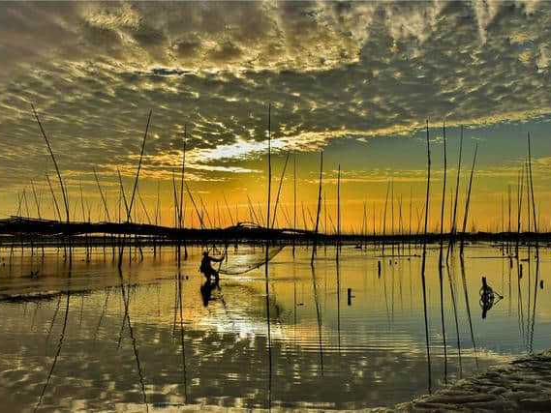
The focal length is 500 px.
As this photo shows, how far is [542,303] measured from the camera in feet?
69.3

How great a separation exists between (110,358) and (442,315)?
11425mm

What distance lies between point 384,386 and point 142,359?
543 cm

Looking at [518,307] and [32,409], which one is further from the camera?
[518,307]

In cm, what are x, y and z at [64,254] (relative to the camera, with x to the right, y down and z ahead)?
(-2816, 648, 6746)

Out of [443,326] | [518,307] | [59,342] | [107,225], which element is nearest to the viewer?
[59,342]

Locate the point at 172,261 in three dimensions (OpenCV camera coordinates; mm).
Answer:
(-11461, 6183, 56245)

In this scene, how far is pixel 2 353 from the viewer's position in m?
11.7

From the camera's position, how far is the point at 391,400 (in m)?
8.16

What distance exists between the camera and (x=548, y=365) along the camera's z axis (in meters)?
10.3

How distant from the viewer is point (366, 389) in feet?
28.7

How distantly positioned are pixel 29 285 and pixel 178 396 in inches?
889

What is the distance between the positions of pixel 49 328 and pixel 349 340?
29.0 feet

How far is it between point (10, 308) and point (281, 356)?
1273cm

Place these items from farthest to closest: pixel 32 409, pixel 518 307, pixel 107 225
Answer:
pixel 107 225
pixel 518 307
pixel 32 409

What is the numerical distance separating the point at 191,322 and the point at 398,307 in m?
8.33

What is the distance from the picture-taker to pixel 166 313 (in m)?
18.0

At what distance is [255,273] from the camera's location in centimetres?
3988

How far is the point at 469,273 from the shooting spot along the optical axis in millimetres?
36993

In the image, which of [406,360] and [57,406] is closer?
[57,406]

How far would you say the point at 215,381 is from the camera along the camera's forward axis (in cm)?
937

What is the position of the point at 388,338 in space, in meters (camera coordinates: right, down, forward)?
(3.07, 3.57, 13.52)

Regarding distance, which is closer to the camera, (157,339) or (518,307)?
(157,339)
